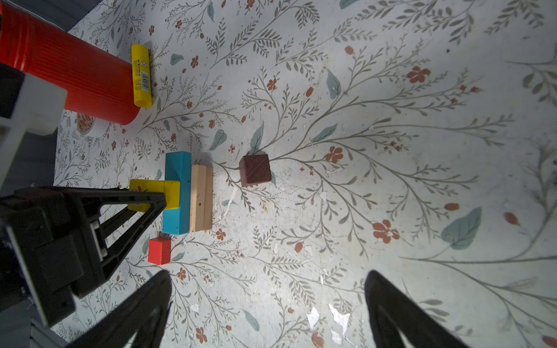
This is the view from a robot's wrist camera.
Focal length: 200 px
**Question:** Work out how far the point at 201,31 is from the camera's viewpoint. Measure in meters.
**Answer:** 0.290 meters from the camera.

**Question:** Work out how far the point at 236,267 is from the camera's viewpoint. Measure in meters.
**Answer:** 0.232 meters from the camera.

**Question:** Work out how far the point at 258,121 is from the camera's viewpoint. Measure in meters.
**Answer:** 0.233 meters from the camera.

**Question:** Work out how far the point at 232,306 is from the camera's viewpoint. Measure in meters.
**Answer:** 0.230 meters from the camera.

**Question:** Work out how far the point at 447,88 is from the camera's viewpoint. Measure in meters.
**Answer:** 0.154 meters from the camera.

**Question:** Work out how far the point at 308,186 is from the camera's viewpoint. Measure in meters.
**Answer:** 0.200 meters from the camera.

